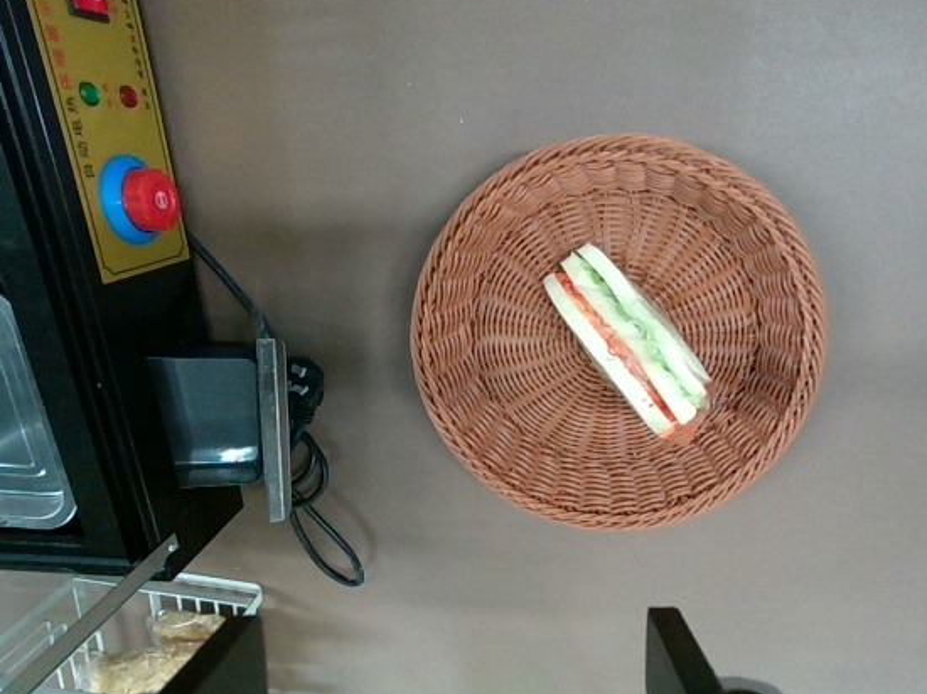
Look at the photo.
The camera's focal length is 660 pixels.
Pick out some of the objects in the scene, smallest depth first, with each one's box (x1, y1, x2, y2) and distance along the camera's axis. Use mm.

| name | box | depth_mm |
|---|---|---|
| wrapped sandwich | [544, 244, 715, 443] | 412 |
| clear plastic container | [0, 296, 76, 531] | 487 |
| round wicker basket | [411, 135, 826, 529] | 527 |
| packaged bread | [152, 610, 224, 645] | 626 |

